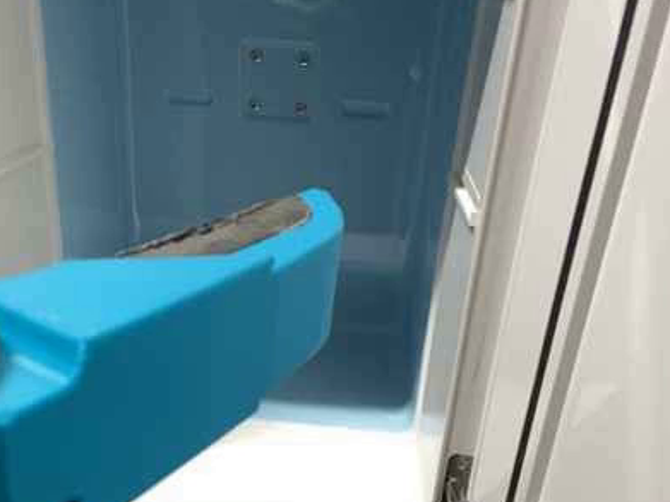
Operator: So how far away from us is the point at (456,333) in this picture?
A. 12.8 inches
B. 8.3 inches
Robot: A.
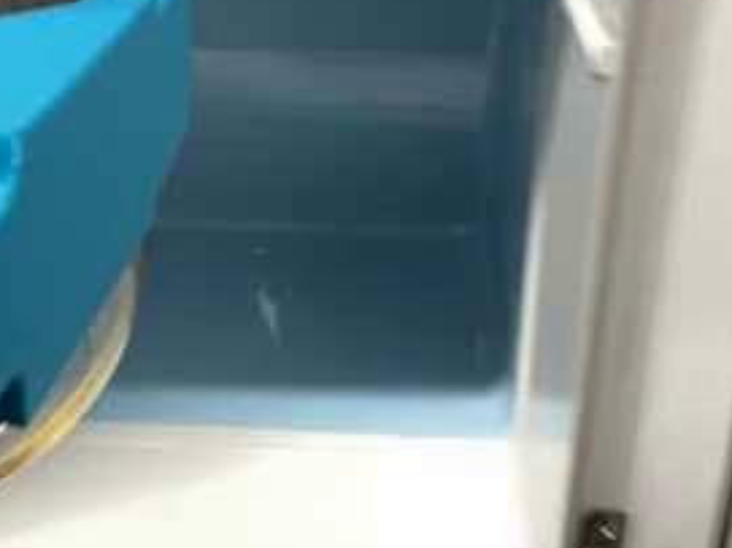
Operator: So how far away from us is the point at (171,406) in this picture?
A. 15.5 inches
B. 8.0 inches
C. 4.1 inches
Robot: A.
